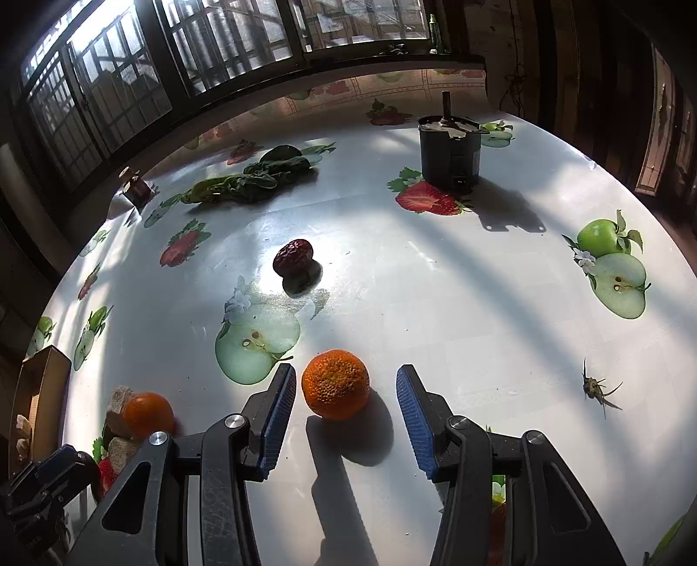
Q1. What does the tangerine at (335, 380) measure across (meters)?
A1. 0.029 meters

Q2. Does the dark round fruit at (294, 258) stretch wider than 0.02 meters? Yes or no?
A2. yes

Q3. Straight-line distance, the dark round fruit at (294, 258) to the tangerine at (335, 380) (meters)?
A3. 0.097 meters

